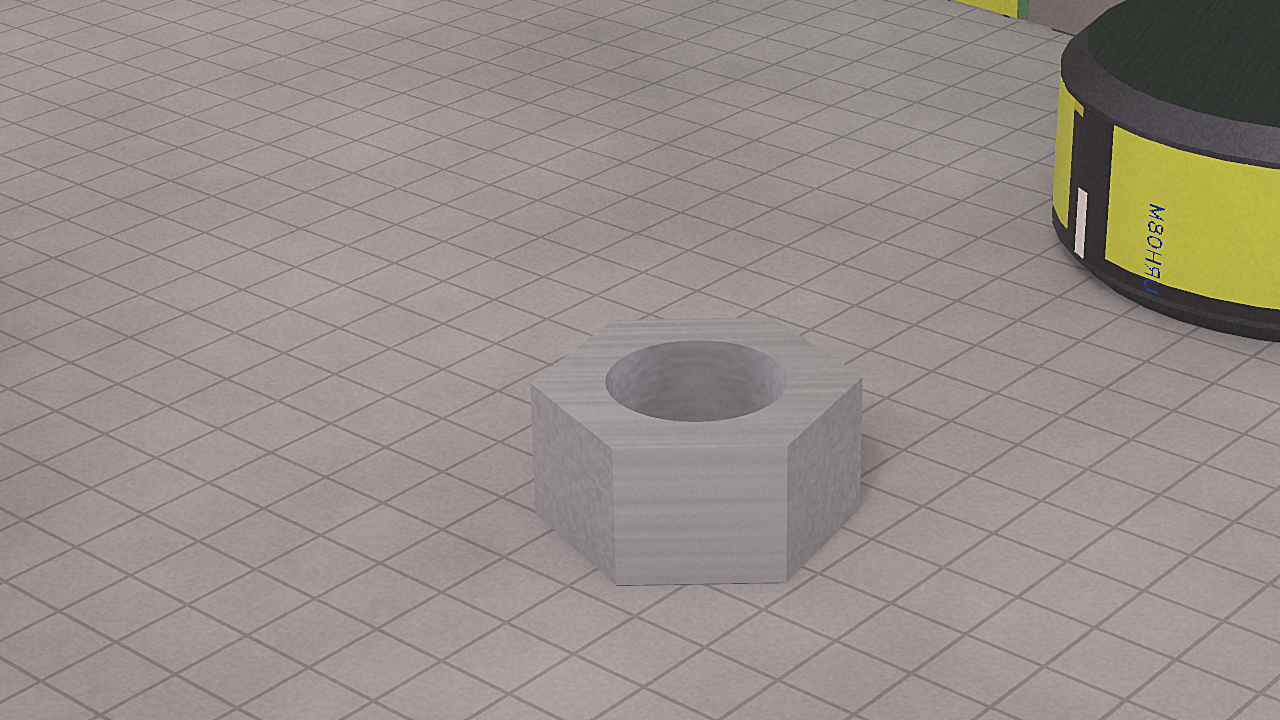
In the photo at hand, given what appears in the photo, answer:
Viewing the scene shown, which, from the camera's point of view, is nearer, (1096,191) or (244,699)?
(244,699)

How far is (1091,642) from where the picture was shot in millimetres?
322

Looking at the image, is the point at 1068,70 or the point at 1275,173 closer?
the point at 1275,173

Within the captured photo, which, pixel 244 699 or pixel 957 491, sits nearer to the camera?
pixel 244 699

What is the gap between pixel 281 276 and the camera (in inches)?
16.82

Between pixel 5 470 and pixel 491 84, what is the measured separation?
0.169 meters

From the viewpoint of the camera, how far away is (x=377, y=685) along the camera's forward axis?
316 millimetres

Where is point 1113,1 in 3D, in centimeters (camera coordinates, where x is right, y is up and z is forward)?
(9.5, 7.2, 51.7)

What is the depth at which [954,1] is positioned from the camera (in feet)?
1.801

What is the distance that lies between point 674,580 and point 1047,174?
0.512 ft

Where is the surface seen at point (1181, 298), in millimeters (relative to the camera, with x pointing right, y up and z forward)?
(84, 10, 399)

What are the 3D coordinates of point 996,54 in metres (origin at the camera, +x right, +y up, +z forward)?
(0.072, 0.062, 0.519)

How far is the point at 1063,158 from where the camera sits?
41.9cm

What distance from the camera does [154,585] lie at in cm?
33.9

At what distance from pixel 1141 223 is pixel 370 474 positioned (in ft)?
0.416

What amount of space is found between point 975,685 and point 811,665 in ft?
0.067

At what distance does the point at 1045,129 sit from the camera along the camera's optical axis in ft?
1.579

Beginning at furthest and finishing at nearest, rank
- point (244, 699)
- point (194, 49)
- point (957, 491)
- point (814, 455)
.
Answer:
point (194, 49) > point (957, 491) > point (814, 455) > point (244, 699)

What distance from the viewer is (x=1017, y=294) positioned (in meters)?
0.416

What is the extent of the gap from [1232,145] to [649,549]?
0.381ft

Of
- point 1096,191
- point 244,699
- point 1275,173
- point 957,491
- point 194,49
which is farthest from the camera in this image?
point 194,49

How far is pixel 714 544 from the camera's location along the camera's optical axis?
0.333 meters
